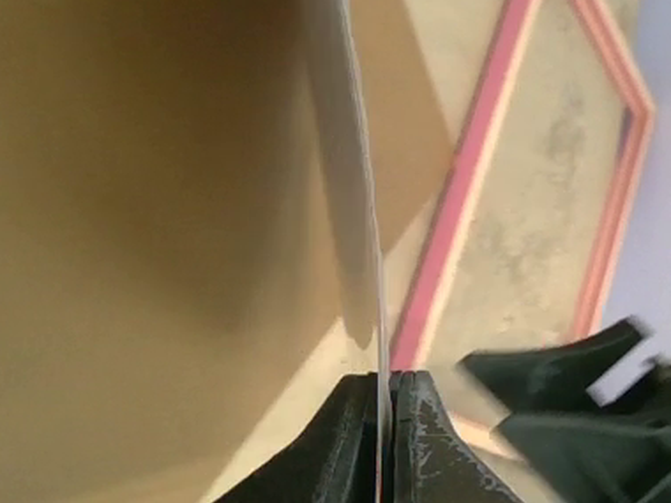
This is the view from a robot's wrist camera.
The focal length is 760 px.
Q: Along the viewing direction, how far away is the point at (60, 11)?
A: Looks like 336mm.
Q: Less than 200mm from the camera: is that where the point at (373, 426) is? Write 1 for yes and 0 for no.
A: 1
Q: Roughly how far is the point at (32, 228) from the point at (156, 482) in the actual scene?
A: Close to 151mm.
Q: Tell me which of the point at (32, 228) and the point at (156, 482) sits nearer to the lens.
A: The point at (32, 228) sits closer.
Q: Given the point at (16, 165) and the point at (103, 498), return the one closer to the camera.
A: I'd say the point at (16, 165).
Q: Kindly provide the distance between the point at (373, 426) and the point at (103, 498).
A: It comes to 312mm.
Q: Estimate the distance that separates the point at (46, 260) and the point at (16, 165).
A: approx 43mm
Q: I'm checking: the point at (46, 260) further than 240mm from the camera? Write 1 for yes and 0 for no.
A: 1
